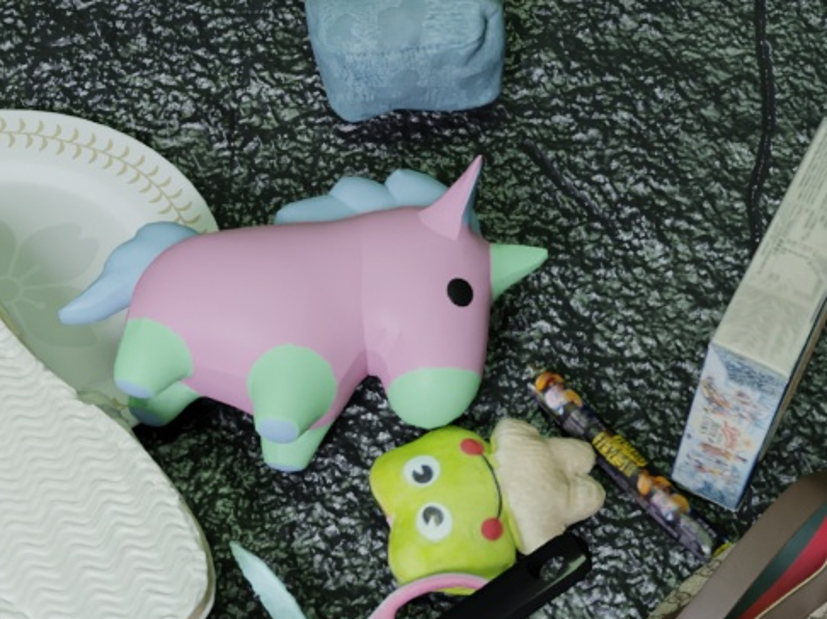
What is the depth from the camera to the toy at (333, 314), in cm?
79.7
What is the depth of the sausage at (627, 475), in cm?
81.0
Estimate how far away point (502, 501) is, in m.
0.77
